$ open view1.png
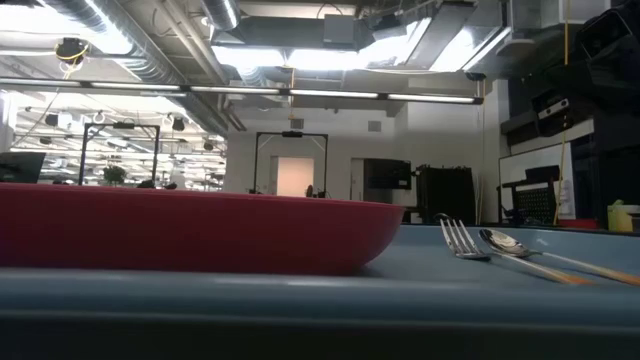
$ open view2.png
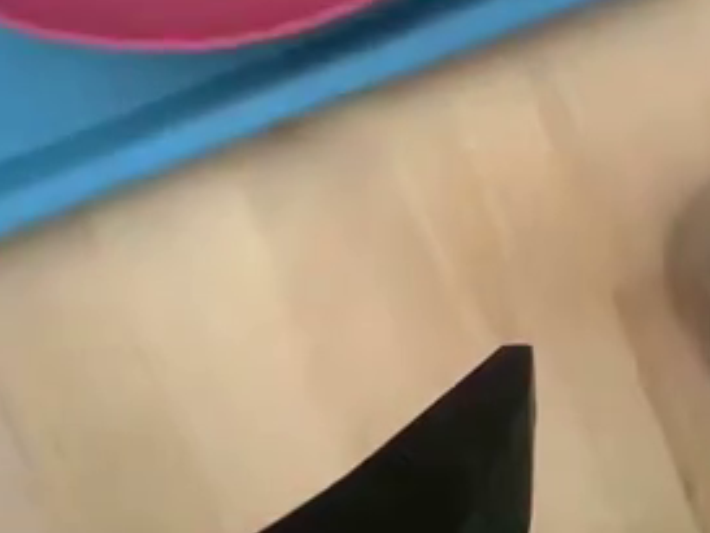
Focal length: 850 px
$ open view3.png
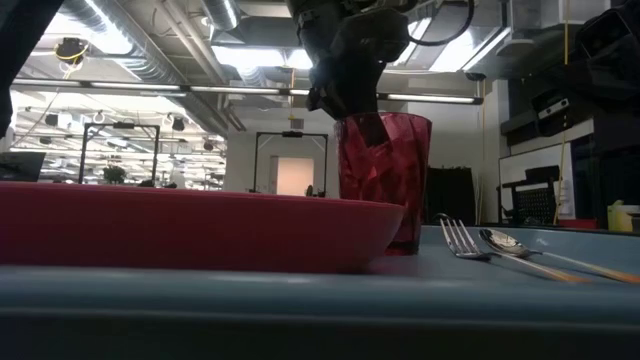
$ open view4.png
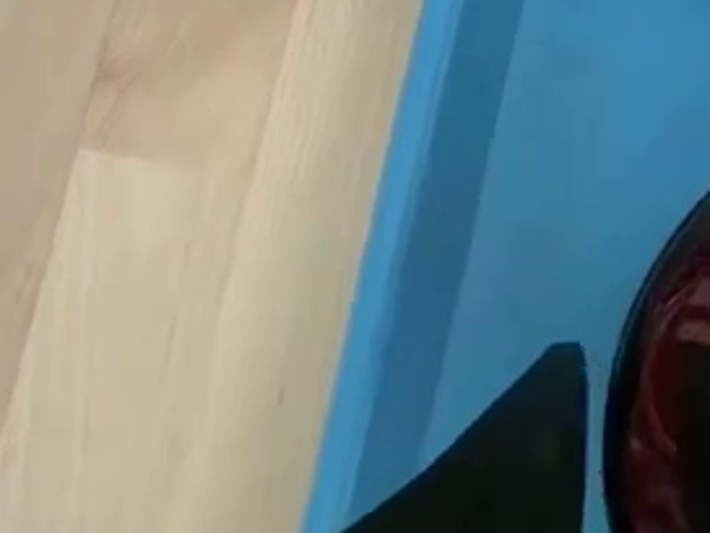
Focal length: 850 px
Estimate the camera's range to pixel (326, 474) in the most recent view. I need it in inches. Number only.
8.1
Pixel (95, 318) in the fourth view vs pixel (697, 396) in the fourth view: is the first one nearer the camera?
No.
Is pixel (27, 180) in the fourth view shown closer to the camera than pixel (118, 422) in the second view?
Yes.
